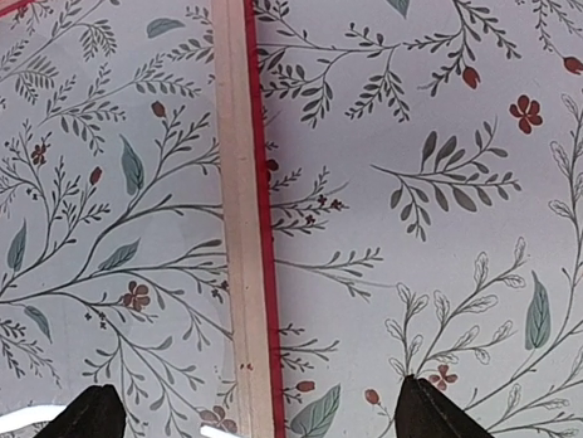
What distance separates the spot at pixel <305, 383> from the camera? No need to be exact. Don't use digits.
Nineteen centimetres.
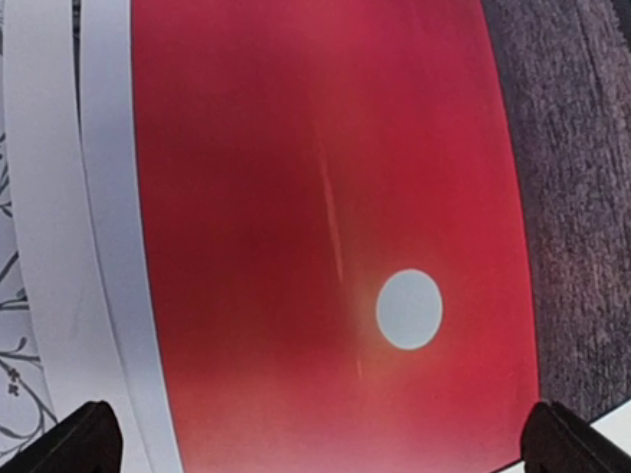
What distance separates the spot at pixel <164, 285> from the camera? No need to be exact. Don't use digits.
Fourteen centimetres.
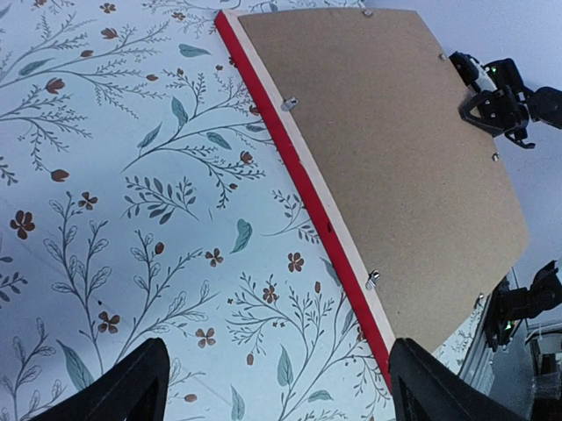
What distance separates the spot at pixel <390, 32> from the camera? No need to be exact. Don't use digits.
Thirty-three centimetres.
